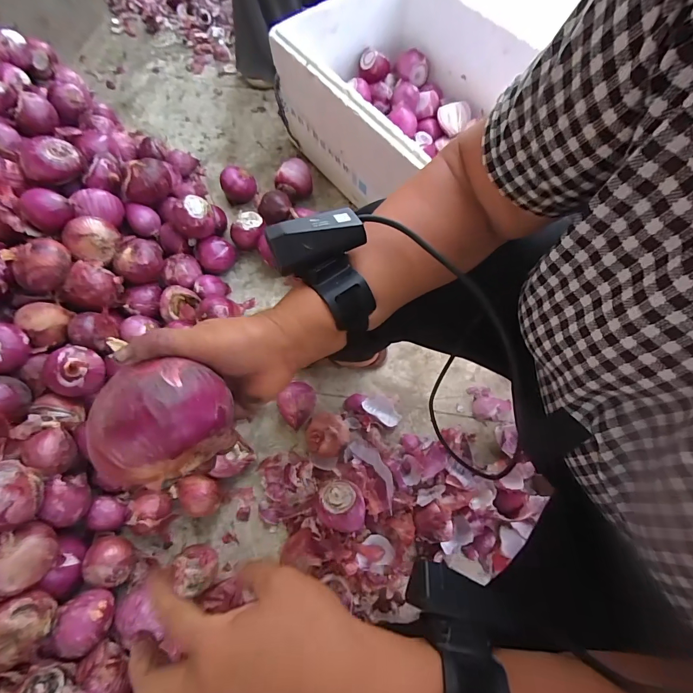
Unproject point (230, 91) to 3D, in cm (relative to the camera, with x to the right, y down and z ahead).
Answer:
(-34.3, -75.0, 109.1)

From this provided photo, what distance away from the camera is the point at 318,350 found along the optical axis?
0.292m

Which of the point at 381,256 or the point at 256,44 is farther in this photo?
the point at 256,44

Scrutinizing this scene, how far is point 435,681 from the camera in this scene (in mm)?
198

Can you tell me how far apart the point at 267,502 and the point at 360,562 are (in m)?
0.202

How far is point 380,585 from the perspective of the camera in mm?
661

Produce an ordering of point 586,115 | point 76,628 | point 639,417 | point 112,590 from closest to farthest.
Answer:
point 586,115, point 639,417, point 76,628, point 112,590

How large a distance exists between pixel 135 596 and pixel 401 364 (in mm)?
629

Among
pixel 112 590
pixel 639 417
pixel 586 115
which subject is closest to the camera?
pixel 586 115

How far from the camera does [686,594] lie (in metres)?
0.211

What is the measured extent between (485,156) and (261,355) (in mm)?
225

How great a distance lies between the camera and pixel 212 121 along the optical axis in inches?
41.50

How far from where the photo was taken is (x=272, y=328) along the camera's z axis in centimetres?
26.2

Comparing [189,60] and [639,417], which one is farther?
[189,60]

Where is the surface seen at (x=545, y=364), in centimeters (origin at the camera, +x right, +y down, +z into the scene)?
(15.3, 1.4, 28.4)

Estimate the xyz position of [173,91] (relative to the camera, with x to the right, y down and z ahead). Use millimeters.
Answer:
(-504, -745, 1081)

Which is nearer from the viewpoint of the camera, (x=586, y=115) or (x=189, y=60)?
(x=586, y=115)

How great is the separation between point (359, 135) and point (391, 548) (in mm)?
805

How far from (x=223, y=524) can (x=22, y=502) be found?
1.009 feet

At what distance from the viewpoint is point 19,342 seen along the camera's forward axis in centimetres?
63.1

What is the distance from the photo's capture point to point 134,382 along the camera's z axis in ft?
0.685

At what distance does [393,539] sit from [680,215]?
0.664 meters

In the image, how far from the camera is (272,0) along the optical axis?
0.946 m
